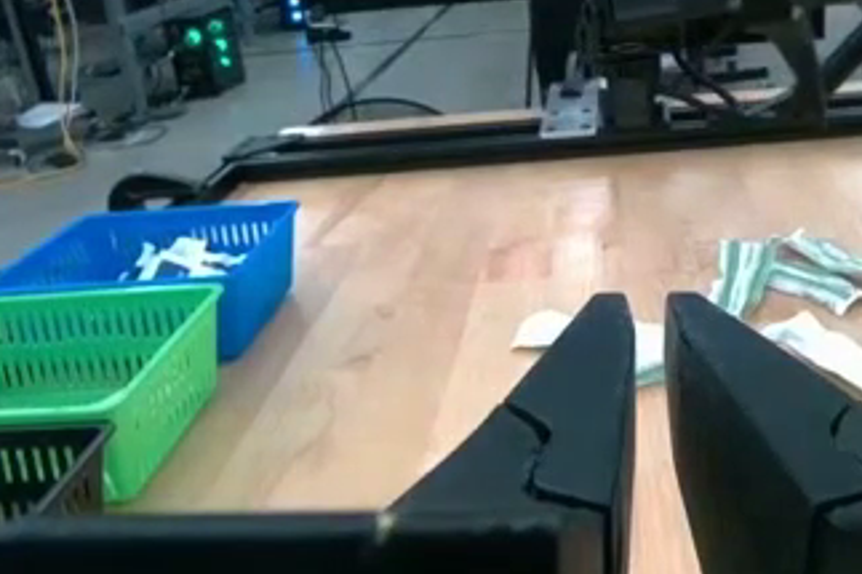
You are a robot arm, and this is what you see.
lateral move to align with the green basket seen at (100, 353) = 25.6 cm to the left
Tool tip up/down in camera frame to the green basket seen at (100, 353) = down
